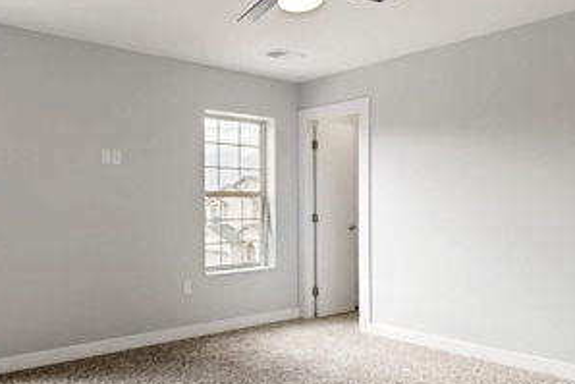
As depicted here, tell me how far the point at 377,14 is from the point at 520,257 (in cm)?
207

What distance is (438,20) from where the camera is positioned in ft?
13.8

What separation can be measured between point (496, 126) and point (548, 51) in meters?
0.60

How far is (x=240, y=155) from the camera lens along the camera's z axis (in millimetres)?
5568

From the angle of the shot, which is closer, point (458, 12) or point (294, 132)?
point (458, 12)

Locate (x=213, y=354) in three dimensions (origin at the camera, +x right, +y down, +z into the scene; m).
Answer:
(-0.61, 1.30, 4.32)

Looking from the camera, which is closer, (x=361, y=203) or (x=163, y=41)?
(x=163, y=41)

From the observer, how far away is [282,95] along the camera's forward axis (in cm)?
581

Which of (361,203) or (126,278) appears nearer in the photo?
(126,278)

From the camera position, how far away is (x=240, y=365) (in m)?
4.05

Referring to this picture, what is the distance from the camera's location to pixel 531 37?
443 cm

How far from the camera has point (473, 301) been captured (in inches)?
185

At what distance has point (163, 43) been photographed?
4296 millimetres

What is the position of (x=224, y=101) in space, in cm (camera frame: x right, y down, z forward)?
(-63, -87, 524)

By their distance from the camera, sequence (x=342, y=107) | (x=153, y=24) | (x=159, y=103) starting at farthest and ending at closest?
(x=342, y=107), (x=159, y=103), (x=153, y=24)

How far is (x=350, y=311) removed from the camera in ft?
20.7

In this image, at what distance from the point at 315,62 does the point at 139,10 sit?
203 centimetres

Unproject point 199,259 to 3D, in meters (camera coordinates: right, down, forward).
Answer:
(-0.82, 0.62, 4.95)

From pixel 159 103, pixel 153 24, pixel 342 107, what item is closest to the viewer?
pixel 153 24

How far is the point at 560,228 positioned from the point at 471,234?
23.8 inches

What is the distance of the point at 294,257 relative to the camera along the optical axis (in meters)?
5.89

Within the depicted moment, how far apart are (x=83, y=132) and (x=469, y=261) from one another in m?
3.22

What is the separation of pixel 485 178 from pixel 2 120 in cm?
368
